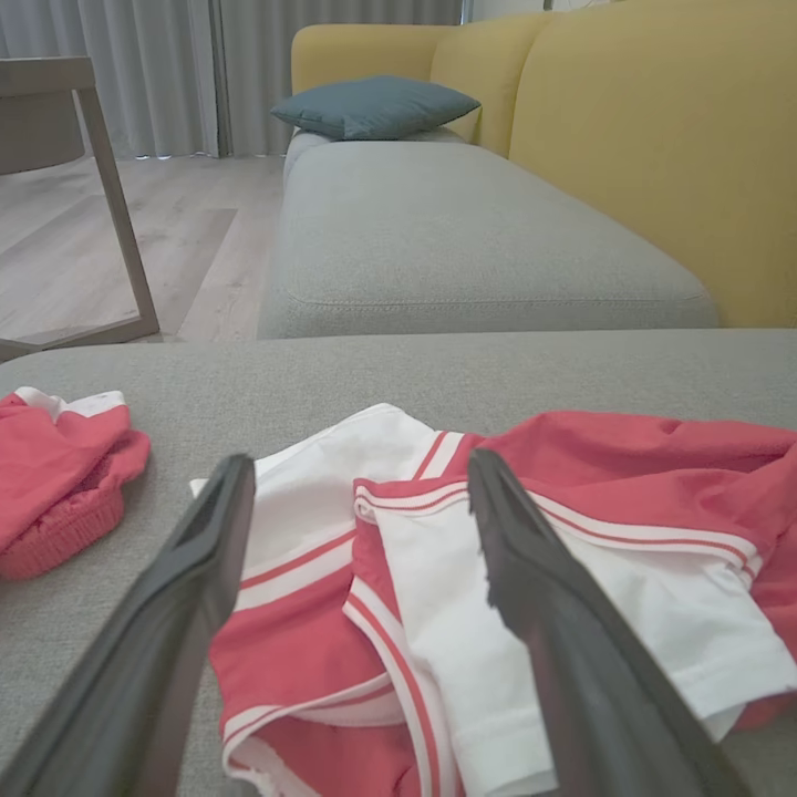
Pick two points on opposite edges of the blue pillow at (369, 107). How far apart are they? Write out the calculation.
Actual span ≈ 65.2 cm
Endpoints: (271, 112), (478, 103)
Span in the image = √((478 - 271)² + (112 - 103)²) = 207 px
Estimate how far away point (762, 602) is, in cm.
19.7
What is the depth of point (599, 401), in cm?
34.9
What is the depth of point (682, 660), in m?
0.175
